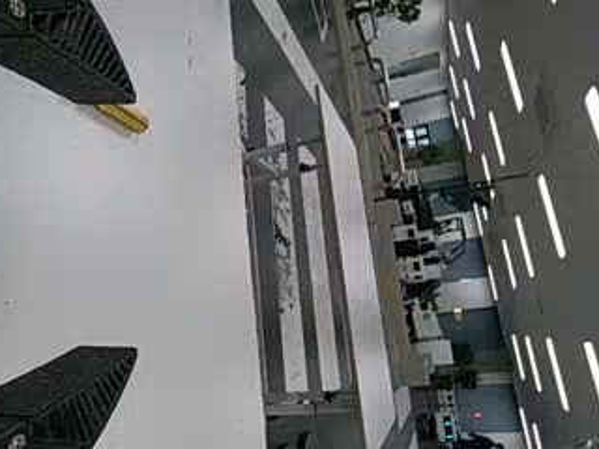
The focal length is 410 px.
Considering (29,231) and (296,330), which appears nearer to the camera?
(29,231)

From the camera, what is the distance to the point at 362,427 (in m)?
1.13

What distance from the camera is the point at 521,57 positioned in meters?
6.04

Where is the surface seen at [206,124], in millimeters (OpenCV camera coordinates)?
(-132, -143, 574)

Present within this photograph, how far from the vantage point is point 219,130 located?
60.9 cm

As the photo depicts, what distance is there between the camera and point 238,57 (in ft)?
9.20

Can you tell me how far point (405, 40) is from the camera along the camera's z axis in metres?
10.46

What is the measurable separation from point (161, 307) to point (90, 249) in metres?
0.10

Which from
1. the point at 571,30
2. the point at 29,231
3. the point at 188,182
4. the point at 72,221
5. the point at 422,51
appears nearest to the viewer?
the point at 29,231

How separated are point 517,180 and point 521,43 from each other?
2.68m

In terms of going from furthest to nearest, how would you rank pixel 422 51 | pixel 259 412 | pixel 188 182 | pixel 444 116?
pixel 444 116
pixel 422 51
pixel 259 412
pixel 188 182

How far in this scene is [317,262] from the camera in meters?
3.62

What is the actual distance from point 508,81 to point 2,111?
26.272 ft

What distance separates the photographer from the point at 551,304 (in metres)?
7.04

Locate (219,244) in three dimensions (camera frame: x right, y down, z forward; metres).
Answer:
(-0.108, 0.027, 0.548)

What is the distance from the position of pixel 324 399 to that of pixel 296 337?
1.22 m

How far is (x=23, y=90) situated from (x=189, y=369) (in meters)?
0.31

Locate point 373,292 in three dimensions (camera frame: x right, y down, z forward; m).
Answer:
(0.290, 0.271, 1.622)

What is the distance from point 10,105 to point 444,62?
41.867 ft

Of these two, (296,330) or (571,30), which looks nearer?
(296,330)

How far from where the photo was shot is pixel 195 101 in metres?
0.55

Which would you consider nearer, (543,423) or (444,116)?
(543,423)

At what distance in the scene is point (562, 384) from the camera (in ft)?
23.66
